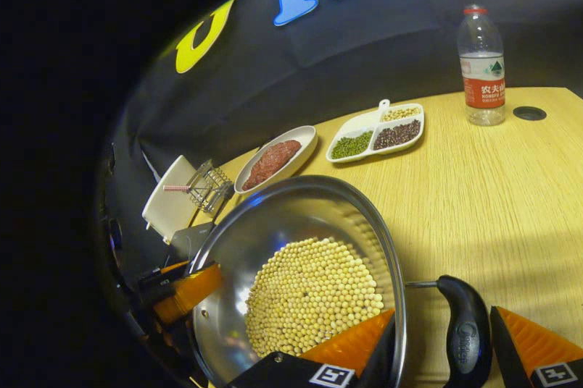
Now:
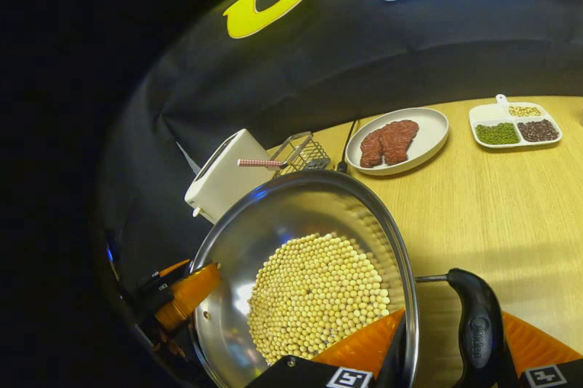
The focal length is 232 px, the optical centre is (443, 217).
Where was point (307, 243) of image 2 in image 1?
[305, 247]
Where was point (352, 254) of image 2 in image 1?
[348, 259]
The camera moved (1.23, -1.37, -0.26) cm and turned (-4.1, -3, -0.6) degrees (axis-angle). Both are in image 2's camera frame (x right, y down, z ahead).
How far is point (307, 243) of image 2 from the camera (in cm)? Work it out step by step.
In image 1: (305, 247)
Lens distortion: too large to triangulate
Estimated depth ≈ 20.9 cm
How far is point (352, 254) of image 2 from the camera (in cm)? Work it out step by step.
In image 1: (348, 259)
Lens distortion: too large to triangulate
Estimated depth ≈ 19.3 cm
